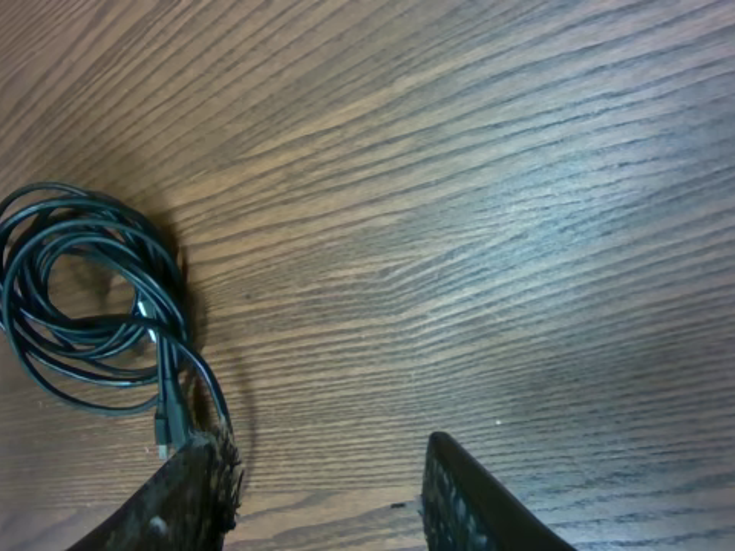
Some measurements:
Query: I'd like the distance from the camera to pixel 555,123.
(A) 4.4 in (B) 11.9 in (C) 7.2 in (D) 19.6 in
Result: (C) 7.2 in
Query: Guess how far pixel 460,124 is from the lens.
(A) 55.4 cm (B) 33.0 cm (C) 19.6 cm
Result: (C) 19.6 cm
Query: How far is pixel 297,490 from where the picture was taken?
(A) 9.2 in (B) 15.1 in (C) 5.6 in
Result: (A) 9.2 in
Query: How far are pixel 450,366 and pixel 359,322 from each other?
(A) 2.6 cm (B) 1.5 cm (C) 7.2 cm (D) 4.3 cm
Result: (D) 4.3 cm
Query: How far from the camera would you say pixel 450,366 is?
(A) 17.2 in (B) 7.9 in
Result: (B) 7.9 in
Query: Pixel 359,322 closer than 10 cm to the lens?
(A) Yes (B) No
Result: (B) No
